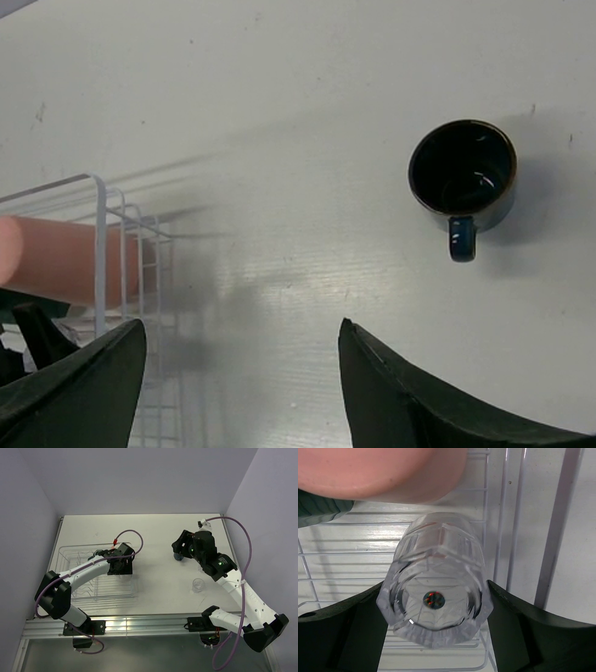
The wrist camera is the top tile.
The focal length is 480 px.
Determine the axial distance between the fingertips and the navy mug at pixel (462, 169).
Estimated 0.206m.
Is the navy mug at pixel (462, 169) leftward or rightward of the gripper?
Right for the navy mug at pixel (462, 169).
